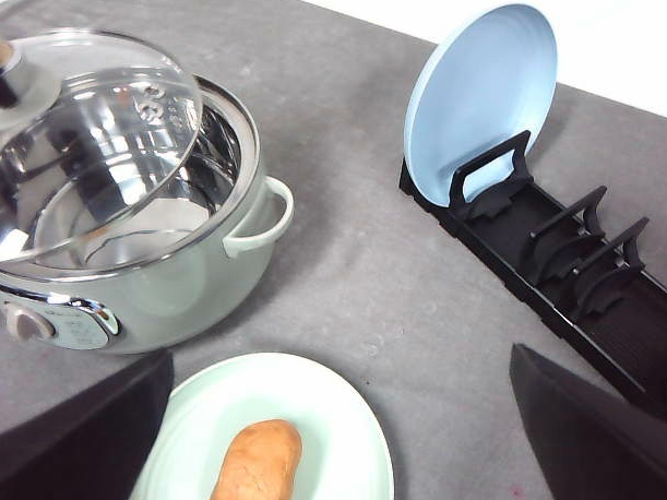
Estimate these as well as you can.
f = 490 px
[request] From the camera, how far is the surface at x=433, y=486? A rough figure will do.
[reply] The distance between the lens and the surface at x=433, y=486 is 39 cm.
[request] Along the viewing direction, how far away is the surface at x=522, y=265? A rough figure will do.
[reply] The estimated depth of the surface at x=522, y=265 from the camera is 47 cm.
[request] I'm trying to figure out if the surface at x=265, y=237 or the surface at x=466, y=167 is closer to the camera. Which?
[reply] In the depth comparison of the surface at x=265, y=237 and the surface at x=466, y=167, the closer one is the surface at x=265, y=237.
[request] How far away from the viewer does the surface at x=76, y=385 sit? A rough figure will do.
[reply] The depth of the surface at x=76, y=385 is 43 cm.
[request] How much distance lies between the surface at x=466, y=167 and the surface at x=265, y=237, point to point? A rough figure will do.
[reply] Taking depth into account, the surface at x=466, y=167 and the surface at x=265, y=237 are 22 cm apart.
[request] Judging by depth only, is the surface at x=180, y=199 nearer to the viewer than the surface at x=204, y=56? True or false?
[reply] True.
